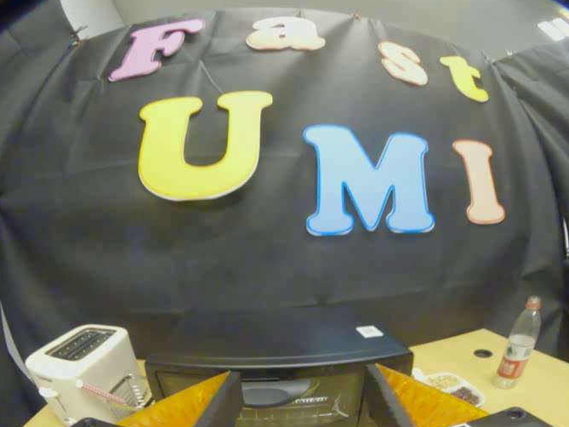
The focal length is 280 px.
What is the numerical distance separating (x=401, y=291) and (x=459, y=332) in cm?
30.1

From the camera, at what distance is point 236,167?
0.659m

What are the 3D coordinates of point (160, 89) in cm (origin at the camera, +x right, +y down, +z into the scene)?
(-37.6, -44.7, 69.6)

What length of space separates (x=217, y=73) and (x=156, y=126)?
267mm

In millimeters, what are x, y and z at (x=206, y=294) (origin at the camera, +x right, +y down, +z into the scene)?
(-197, 224, 627)

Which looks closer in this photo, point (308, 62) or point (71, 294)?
point (71, 294)

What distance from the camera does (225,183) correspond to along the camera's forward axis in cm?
65.1

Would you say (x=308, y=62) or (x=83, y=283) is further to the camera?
(x=308, y=62)

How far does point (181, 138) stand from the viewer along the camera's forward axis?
0.662 meters

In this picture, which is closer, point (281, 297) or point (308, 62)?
point (281, 297)

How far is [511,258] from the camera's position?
71.0 centimetres

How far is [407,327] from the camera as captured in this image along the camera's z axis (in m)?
0.650

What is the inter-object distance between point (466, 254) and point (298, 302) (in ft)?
1.784

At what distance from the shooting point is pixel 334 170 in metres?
0.687

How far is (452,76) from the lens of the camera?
81.2cm

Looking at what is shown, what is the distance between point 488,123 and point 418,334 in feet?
3.024

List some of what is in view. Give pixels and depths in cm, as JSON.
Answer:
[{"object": "toaster", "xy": [81, 370], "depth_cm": 24.0}]

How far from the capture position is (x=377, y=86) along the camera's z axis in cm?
75.7
